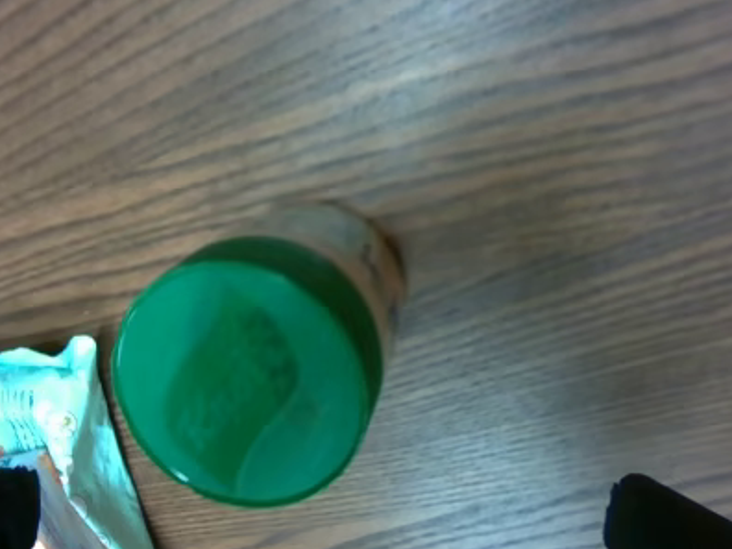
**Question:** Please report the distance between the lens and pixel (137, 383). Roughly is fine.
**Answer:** Approximately 147 mm.

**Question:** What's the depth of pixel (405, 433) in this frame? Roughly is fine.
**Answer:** Around 232 mm.

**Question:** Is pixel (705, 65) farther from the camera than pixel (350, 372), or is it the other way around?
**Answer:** Pixel (705, 65) is deeper.

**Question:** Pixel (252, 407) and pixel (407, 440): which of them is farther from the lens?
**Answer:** My answer is pixel (407, 440).

